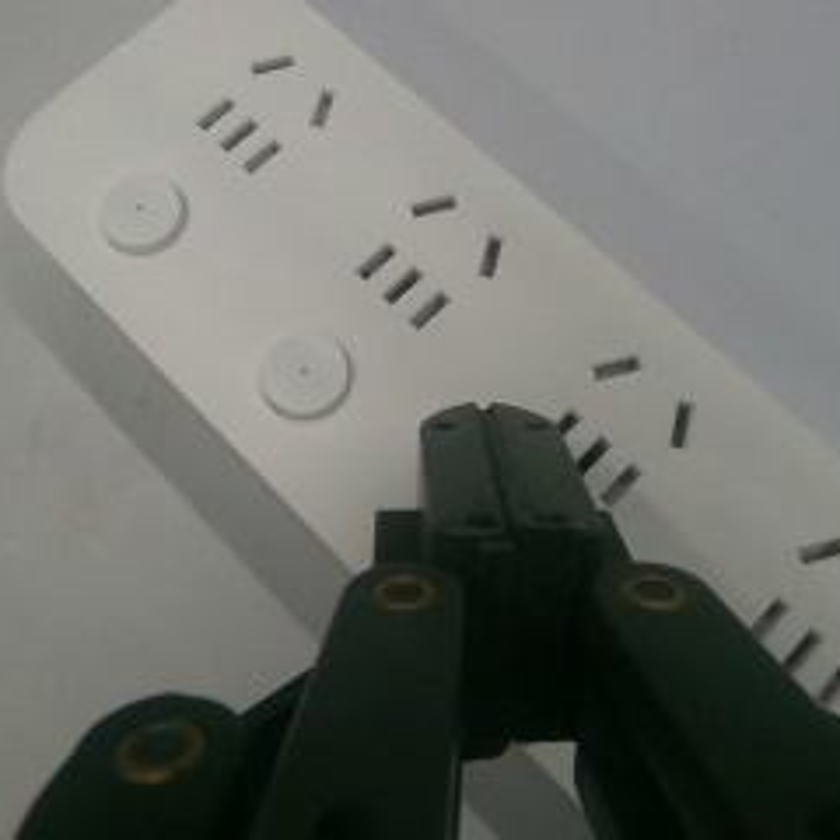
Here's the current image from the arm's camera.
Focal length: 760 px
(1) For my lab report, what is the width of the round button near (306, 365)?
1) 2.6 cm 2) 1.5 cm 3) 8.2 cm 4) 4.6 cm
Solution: 2
